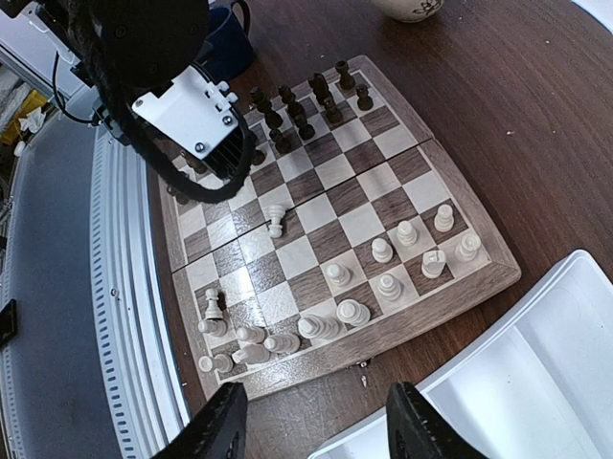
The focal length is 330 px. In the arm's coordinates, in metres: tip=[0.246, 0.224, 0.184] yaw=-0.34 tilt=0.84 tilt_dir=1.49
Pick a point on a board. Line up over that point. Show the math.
Board: at (374, 171)
Spot straight below the gripper: (376, 370)
Error right in the image ≈ 0.014 m
Error up in the image ≈ 0.166 m
Image right, in the arm's axes = (cos(yaw), sin(yaw)) = (cos(-0.34), sin(-0.34)) = (0.943, -0.333)
Image up, in the arm's axes = (-sin(yaw), cos(yaw)) = (0.333, 0.943)
Move = error right × image right + error up × image up = 0.014 × (0.943, -0.333) + 0.166 × (0.333, 0.943) = (0.068, 0.152) m
Goal = tip + move = (0.246, 0.224) + (0.068, 0.152) = (0.314, 0.376) m
Distance to move = √(0.068² + 0.152²) = 0.167 m
Lined up before the move (within 0.02 m)? 0.167 ≥ 0.02, so no
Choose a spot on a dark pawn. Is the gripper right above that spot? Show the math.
Dark pawn: at (365, 100)
Spot straight below the gripper: (376, 370)
Error right in the image ≈ 0.016 m, ignoring height (the point only appears left of the landing spot because of the viewpoint)
Error up in the image ≈ 0.242 m
Image right, in the arm's axes = (cos(yaw), sin(yaw)) = (cos(-0.34), sin(-0.34)) = (0.943, -0.333)
Image up, in the arm's axes = (-sin(yaw), cos(yaw)) = (0.333, 0.943)
Move = error right × image right + error up × image up = 0.016 × (0.943, -0.333) + 0.242 × (0.333, 0.943) = (0.096, 0.223) m
Goal = tip + move = (0.246, 0.224) + (0.096, 0.223) = (0.342, 0.447) m
Distance to move = √(0.096² + 0.223²) = 0.243 m
Lined up (within 0.02 m)? 0.243 ≥ 0.02, so no
